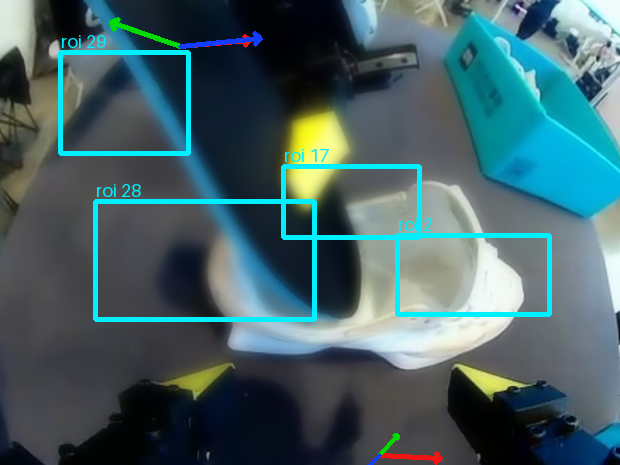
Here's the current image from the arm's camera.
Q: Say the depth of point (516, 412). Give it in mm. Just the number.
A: 52
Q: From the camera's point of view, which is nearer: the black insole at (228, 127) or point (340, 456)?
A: black insole at (228, 127)
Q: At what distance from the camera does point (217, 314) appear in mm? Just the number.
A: 243
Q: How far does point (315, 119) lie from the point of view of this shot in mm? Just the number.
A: 127
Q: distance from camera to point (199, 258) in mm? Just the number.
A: 264
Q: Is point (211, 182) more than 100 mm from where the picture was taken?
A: no
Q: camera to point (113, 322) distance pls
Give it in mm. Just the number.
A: 223
